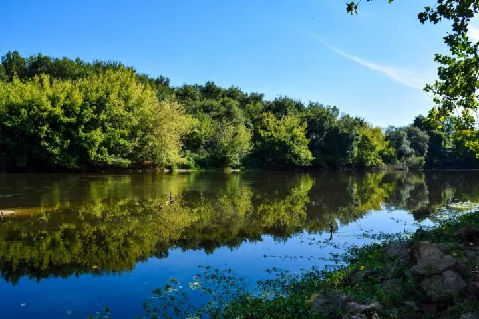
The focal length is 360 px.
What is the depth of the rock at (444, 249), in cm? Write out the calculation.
Endpoints: (439, 243), (450, 254)
Actual size ≈ 32.9 cm
Apparent size = √((450 − 439)² + (254 − 243)²) = 16 px
Distance from the camera = focal length × actual size ÷ apparent size = 360 × 32.9 ÷ 16 = 740.2 cm
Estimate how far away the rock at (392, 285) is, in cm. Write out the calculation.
Endpoints: (382, 286), (401, 283)
Actual size ≈ 35.4 cm
Apparent size = √((401 − 382)² + (286 − 283)²) = 19 px
Distance from the camera = focal length × actual size ÷ apparent size = 360 × 35.4 ÷ 19 = 670.7 cm
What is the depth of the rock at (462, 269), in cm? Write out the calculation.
Endpoints: (456, 262), (469, 275)
Actual size ≈ 31.3 cm
Apparent size = √((469 − 456)² + (275 − 262)²) = 18 px
Distance from the camera = focal length × actual size ÷ apparent size = 360 × 31.3 ÷ 18 = 626.0 cm
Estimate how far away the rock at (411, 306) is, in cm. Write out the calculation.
Endpoints: (404, 305), (418, 306)
Actual size ≈ 22.9 cm
Apparent size = √((418 − 404)² + (306 − 305)²) = 14 px
Distance from the camera = focal length × actual size ÷ apparent size = 360 × 22.9 ÷ 14 = 588.9 cm
